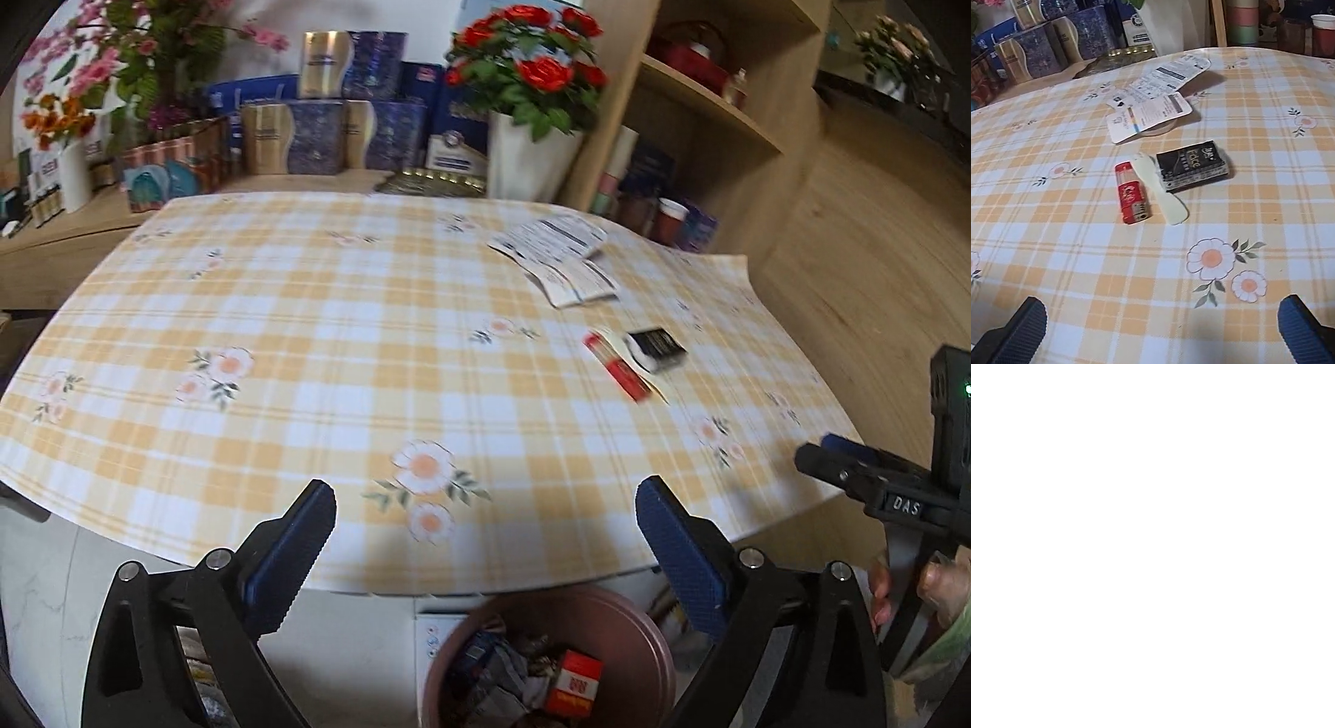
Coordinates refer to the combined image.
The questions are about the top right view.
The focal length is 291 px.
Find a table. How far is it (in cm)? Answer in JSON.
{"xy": [1328, 182], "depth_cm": 25.8}
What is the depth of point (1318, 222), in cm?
23.0
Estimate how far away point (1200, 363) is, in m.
0.178
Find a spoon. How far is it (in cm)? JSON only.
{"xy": [1165, 196], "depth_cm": 28.4}
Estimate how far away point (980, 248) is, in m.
0.289
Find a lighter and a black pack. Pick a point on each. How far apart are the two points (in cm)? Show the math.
Lighter: pixel (1131, 193), depth ≈ 28.1 cm
Black pack: pixel (1193, 165), depth ≈ 28.2 cm
Difference across the image ≈ 6.7 cm
Depth difference = 28.2 − 28.1 = 0.1 cm
Straight-line distance = √(difference across the image² + depth difference²) = √(6.7² + 0.1²) = 6.7 cm
